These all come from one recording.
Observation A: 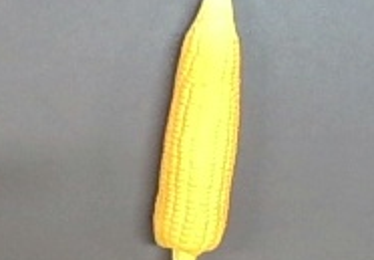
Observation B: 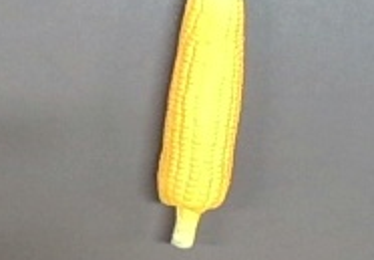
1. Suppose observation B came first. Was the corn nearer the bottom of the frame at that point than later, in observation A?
No
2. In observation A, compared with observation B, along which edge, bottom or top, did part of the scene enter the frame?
Top
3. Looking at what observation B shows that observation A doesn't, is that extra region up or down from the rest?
Down
